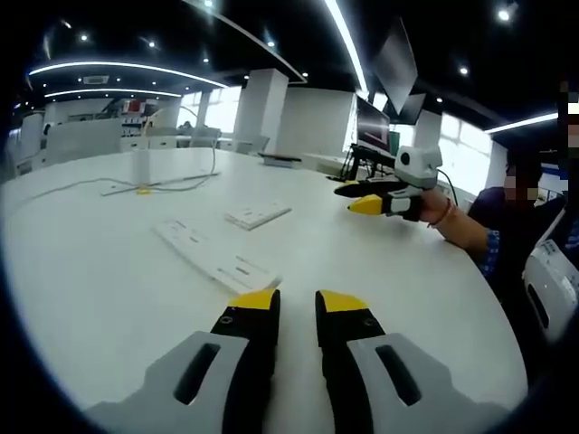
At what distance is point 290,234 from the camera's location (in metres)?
0.233

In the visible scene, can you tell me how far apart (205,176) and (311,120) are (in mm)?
4548

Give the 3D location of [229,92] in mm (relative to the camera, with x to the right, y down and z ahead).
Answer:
(-1890, -3466, 4392)

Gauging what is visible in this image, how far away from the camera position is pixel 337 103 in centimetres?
405.0

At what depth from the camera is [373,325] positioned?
7.1 cm

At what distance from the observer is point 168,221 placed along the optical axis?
0.193 meters

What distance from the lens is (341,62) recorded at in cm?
287.9

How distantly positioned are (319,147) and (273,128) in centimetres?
119.4

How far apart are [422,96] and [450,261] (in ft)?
5.255

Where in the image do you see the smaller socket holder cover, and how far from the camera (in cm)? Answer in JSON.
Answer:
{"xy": [259, 215], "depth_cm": 26.0}

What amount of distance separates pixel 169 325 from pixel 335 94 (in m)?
5.097

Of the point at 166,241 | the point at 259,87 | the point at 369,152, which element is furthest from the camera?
the point at 259,87

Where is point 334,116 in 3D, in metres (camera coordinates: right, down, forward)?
(0.933, -2.388, 4.141)

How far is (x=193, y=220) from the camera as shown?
0.210 meters

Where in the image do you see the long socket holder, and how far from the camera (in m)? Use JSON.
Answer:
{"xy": [215, 259], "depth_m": 0.158}

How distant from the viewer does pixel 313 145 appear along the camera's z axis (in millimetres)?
4424

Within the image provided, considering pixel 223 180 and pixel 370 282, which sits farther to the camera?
pixel 223 180

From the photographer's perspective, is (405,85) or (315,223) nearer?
(315,223)

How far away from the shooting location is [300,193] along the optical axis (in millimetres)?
417
